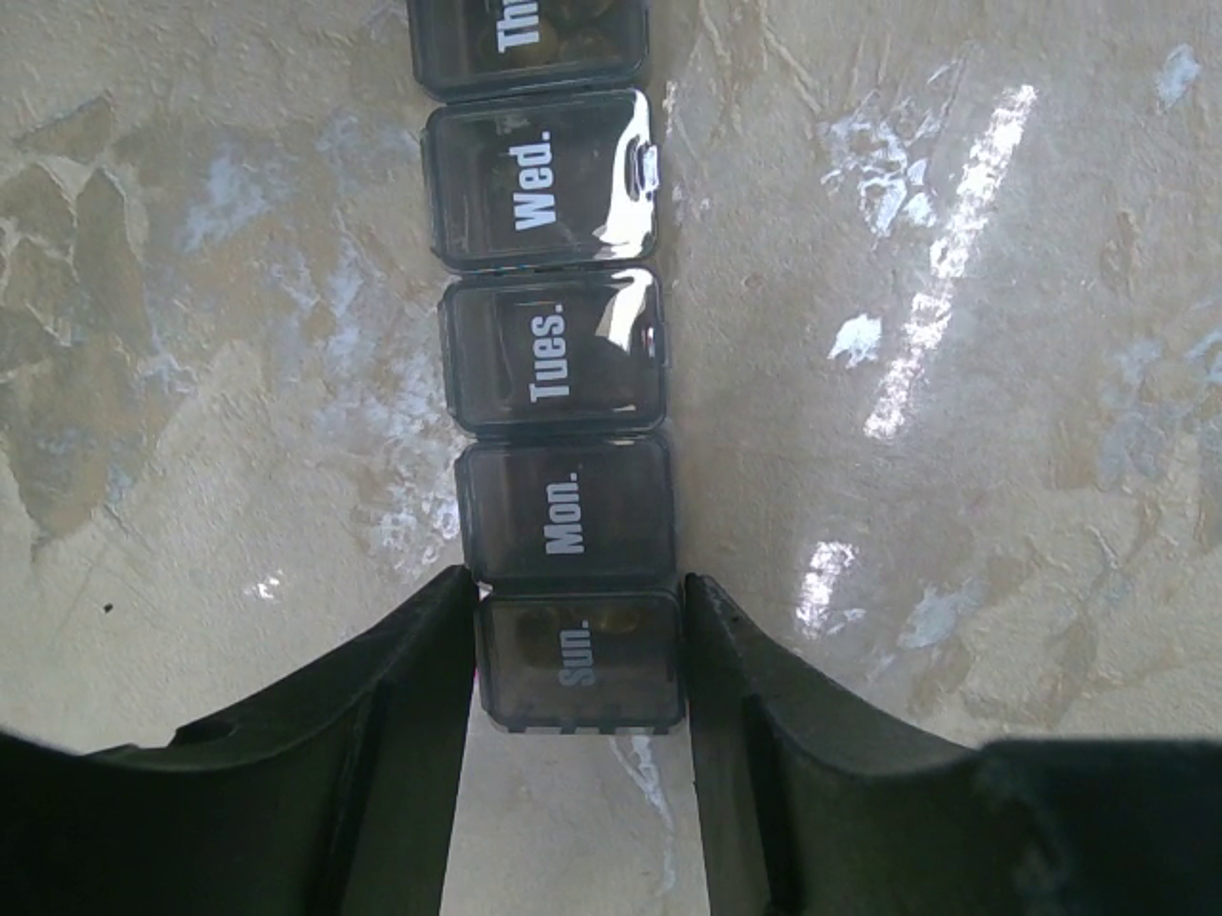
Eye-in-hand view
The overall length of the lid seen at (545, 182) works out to 0.040m.
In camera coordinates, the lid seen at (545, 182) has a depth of 0.125m.
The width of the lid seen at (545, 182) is 0.027m.
